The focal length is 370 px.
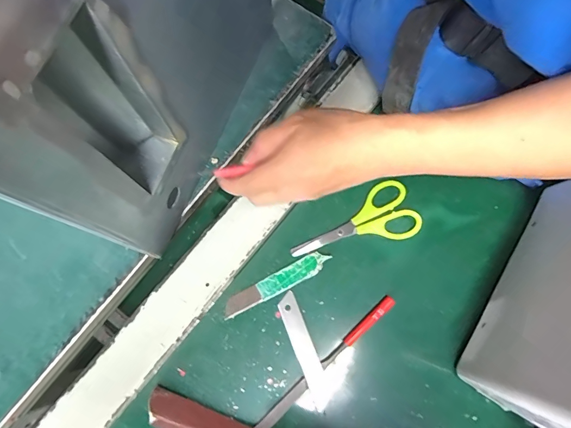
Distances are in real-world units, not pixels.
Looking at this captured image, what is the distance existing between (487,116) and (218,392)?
30.5cm

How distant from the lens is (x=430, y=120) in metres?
0.222

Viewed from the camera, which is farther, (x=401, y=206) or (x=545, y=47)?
(x=401, y=206)

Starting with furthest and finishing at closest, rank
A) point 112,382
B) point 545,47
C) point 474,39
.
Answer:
point 112,382 → point 474,39 → point 545,47

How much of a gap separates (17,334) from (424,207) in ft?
1.369

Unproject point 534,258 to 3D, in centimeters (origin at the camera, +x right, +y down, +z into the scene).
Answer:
(22.1, 3.9, 32.6)

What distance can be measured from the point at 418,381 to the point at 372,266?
0.111 meters

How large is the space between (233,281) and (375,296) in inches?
5.41

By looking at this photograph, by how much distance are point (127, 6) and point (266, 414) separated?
325mm

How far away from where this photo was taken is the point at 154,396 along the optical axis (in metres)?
0.313

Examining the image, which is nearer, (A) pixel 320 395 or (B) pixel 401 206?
(A) pixel 320 395

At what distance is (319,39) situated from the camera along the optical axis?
433 millimetres

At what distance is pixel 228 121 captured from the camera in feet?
1.335

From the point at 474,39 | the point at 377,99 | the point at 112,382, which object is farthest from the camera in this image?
the point at 377,99

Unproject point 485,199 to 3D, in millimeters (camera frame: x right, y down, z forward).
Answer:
(204, -15, 374)

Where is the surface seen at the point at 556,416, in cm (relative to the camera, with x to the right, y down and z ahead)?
(15.6, 11.7, 21.1)

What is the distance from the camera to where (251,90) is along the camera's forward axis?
418 mm

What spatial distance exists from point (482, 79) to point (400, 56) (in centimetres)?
6.7

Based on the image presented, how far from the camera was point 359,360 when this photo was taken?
0.340m

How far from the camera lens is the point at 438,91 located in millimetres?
313

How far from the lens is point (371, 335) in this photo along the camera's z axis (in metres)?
0.345

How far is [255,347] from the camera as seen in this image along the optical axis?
1.125 ft

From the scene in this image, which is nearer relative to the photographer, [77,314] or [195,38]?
[195,38]
